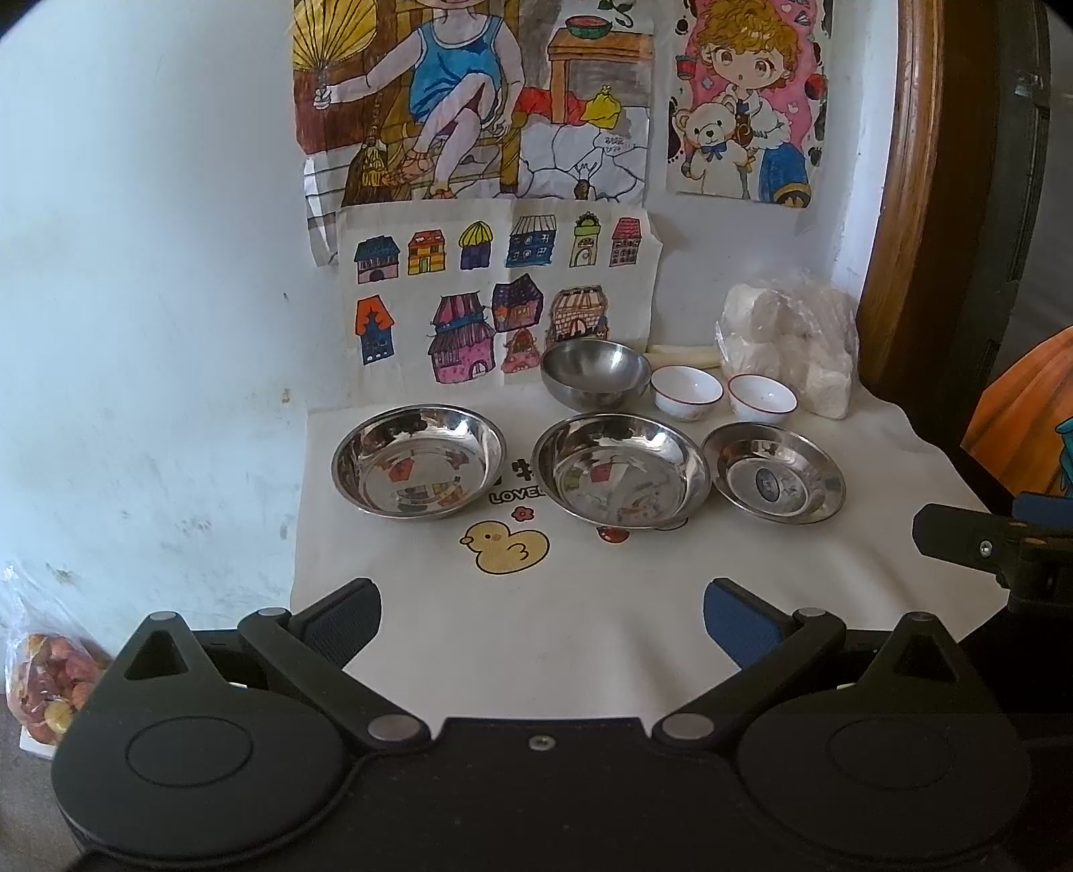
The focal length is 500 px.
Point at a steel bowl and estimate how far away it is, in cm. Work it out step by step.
Pixel: (415, 461)
Opposite edges: (332, 462), (503, 462)
Size in pixels = 503 − 332 = 171 px
Real size ≈ 16.3 cm
Distance = focal length × real size ÷ size in pixels = 500 × 16.3 ÷ 171 = 47.7 cm
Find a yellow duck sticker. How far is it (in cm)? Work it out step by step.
Pixel: (504, 552)
Opposite edges: (460, 540), (542, 559)
Size in pixels = √((542 − 460)² + (559 − 540)²) = 84 px
Real size ≈ 7.2 cm
Distance = focal length × real size ÷ size in pixels = 500 × 7.2 ÷ 84 = 42.9 cm
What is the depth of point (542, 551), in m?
0.409
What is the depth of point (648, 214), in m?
0.530
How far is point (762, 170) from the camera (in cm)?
52.4
